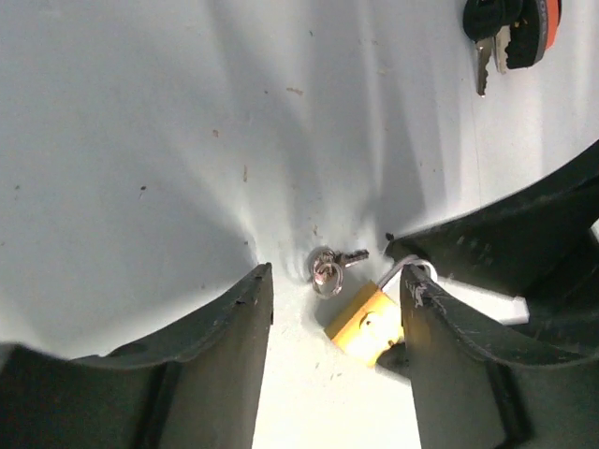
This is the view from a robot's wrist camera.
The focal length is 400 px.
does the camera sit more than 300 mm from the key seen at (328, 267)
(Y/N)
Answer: N
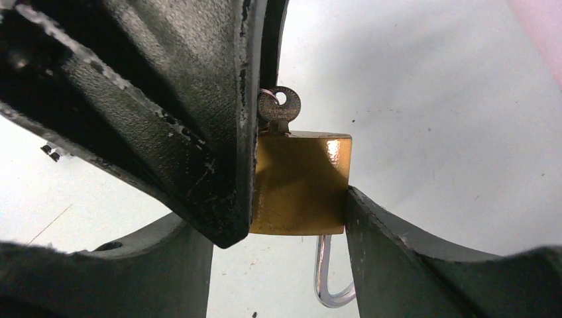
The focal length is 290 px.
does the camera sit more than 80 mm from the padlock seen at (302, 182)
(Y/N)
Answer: Y
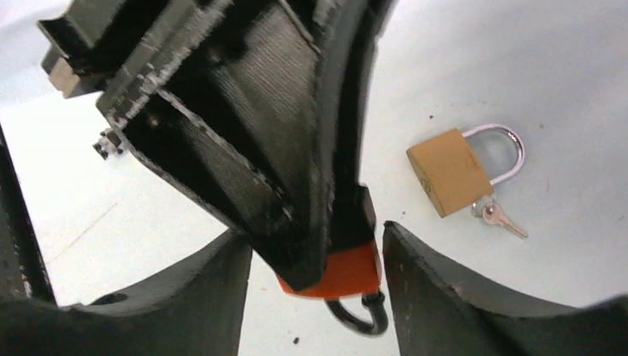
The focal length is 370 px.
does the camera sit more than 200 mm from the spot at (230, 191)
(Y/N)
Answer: N
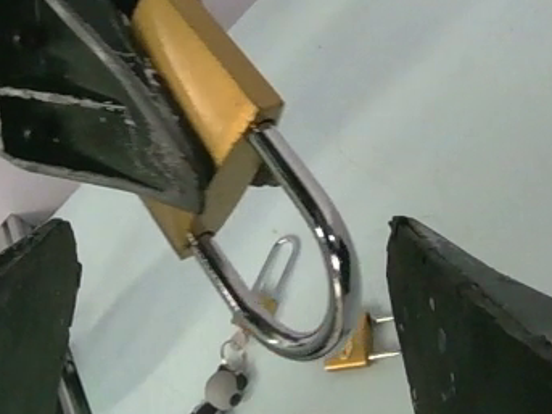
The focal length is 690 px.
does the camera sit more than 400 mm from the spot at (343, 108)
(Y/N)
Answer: Y
